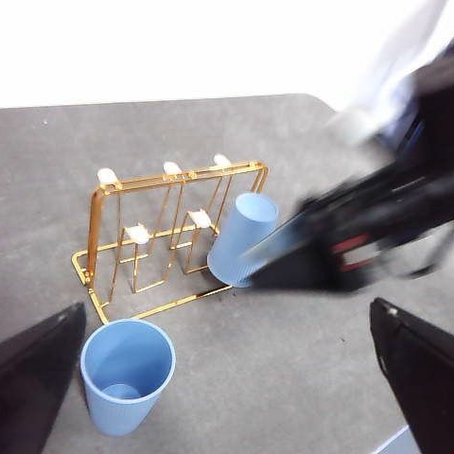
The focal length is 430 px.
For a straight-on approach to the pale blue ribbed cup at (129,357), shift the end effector 0.104 m to the left and 0.211 m down.
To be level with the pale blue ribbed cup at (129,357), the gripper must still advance 0.257 m.
